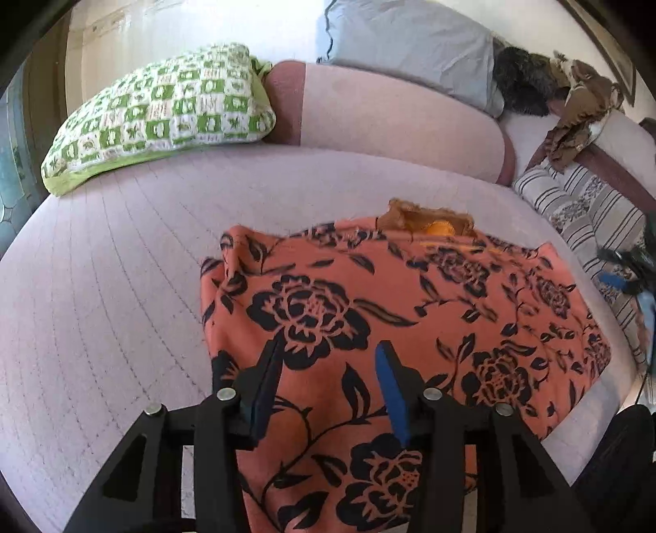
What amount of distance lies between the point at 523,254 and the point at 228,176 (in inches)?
18.55

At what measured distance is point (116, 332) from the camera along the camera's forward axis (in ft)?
0.492

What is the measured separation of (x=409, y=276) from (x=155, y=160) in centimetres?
48.6

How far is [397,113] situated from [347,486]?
26.60 inches

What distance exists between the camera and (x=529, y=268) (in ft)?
0.883

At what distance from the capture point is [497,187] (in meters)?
0.604

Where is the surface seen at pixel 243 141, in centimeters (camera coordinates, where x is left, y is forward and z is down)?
(15.9, 41.2, -26.7)

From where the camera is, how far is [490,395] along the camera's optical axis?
137 mm

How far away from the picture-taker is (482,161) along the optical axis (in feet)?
1.919

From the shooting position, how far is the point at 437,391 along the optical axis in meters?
0.077

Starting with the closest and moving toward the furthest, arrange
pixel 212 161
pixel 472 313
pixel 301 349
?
pixel 301 349 < pixel 472 313 < pixel 212 161

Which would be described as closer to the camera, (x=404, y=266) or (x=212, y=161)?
(x=404, y=266)

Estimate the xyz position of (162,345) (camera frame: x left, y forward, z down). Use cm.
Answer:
(12.2, 15.5, 4.8)

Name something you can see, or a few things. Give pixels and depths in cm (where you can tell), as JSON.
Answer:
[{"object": "fabric", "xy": [582, 213]}, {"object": "salmon-orange cloth garment", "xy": [410, 312], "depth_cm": 18.5}, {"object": "crocheted cushion", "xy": [164, 111], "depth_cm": 29.4}, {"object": "pale lilac quilted bed cover", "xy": [123, 287], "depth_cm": 18.0}]

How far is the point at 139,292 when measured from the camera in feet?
0.593

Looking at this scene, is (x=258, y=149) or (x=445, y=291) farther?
(x=258, y=149)

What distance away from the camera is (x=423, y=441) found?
64 mm

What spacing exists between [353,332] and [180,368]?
12.4 centimetres
